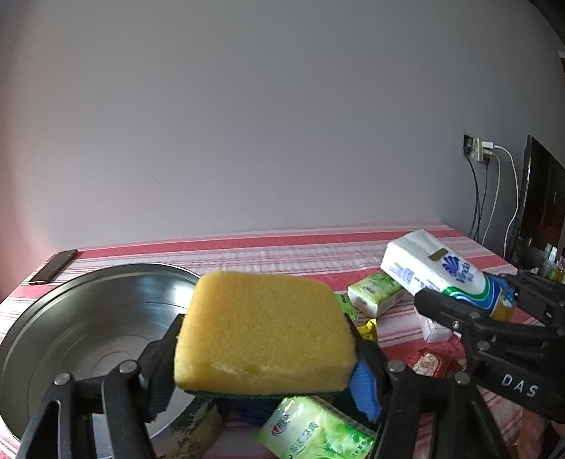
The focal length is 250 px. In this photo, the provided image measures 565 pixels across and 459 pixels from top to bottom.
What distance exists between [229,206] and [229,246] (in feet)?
0.331

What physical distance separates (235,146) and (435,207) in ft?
1.974

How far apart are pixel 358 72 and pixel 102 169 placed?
2.108 ft

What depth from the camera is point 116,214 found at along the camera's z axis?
48.6 cm

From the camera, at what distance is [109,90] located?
0.386m

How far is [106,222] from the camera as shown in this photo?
48.6 cm

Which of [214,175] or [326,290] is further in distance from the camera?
[214,175]

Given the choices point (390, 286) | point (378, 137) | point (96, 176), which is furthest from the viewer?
point (378, 137)

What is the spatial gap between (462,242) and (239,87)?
650mm

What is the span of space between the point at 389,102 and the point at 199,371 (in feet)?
2.178

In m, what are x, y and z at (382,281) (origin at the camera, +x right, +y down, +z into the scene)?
(0.136, 0.067, 0.307)

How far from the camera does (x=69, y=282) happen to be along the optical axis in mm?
226

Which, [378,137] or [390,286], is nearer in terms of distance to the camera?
[390,286]

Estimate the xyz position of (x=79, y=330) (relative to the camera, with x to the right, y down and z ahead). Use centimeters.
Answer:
(-25.9, 12.3, 21.4)

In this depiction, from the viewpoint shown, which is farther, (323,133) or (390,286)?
(323,133)

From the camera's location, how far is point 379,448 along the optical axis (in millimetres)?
38

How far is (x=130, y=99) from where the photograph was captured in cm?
40.8

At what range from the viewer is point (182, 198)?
1.678 feet

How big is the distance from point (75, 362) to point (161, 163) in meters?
0.425

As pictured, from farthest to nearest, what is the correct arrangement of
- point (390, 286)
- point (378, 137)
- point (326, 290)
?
point (378, 137) > point (390, 286) > point (326, 290)

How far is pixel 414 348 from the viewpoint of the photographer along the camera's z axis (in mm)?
222

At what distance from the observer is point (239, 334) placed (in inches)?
3.11

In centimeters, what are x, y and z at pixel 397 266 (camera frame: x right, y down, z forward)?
(7.9, 2.3, 15.3)
